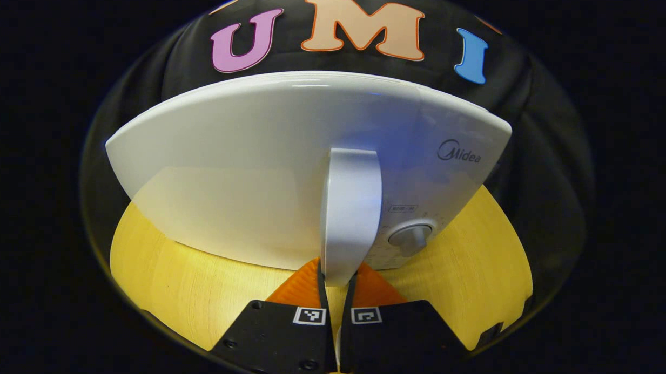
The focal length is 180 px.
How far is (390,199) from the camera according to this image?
0.11 meters

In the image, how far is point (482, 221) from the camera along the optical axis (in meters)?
0.31

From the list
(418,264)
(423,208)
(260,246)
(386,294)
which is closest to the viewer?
(386,294)

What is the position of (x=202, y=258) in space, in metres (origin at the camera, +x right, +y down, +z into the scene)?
(-0.226, 0.137, 0.208)

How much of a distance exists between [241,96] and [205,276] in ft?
0.96

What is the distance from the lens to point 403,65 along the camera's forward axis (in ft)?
1.26

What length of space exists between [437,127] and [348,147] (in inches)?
1.90

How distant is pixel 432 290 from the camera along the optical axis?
191mm

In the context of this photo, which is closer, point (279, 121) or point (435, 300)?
point (279, 121)

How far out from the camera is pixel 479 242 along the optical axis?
0.842 ft

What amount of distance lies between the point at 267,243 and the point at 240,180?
0.09 meters

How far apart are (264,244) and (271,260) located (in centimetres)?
4.9

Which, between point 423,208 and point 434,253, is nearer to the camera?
point 423,208

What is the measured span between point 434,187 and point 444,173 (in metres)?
0.01

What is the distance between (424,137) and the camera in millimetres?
76

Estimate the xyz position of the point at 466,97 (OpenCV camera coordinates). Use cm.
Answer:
(50.7, -39.2, 42.3)

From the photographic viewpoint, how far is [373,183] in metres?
0.07

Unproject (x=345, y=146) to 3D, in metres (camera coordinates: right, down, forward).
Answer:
(0.006, -0.022, 0.082)

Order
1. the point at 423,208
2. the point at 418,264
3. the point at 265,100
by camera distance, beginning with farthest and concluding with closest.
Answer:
the point at 418,264, the point at 423,208, the point at 265,100

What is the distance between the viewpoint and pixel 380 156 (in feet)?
0.28

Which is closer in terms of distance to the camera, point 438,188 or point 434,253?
point 438,188

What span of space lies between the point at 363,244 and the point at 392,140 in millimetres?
58

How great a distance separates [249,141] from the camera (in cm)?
7.9
